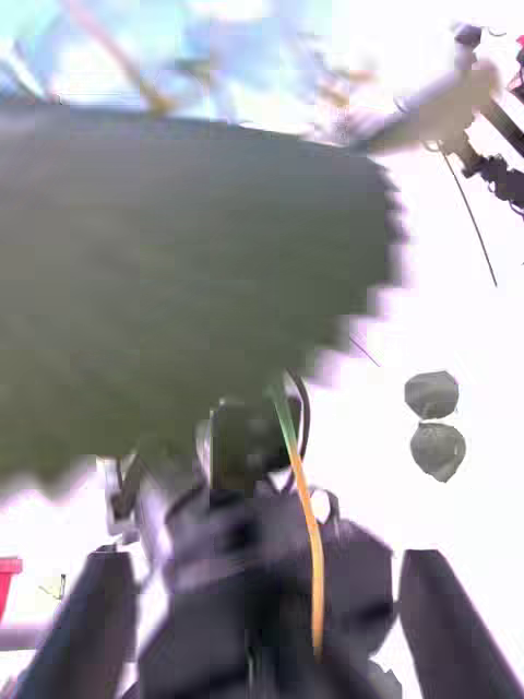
The camera depth at the surface at <421, 417> is 835 mm.
The z-distance from the camera to the surface at <480, 157> is 840 mm.
From the lens, the surface at <436, 395> is about 827 mm away.
The surface at <436, 395> and the surface at <480, 157> sit about 479 mm from each other.
